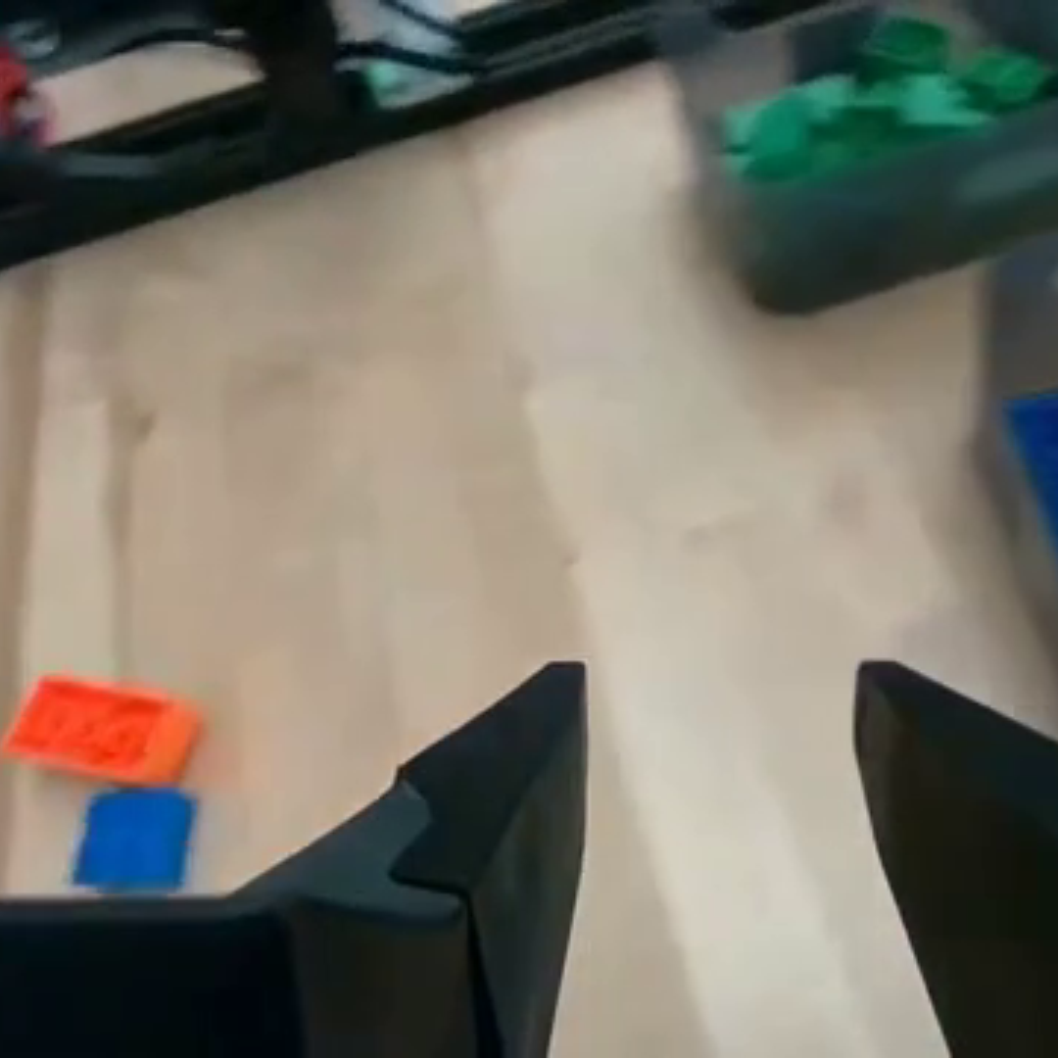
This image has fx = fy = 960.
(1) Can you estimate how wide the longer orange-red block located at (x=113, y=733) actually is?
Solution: about 1.3 in
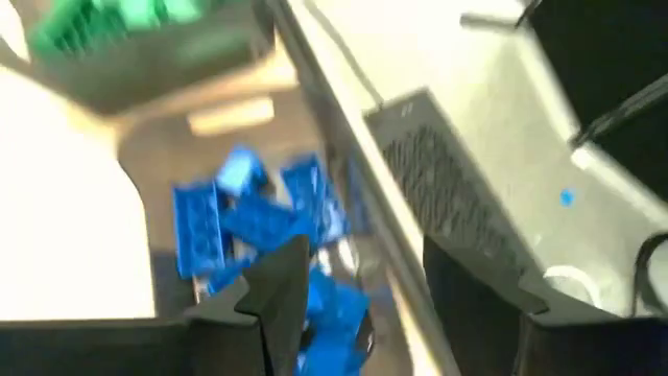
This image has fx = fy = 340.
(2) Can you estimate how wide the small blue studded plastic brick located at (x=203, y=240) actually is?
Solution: about 1.2 in
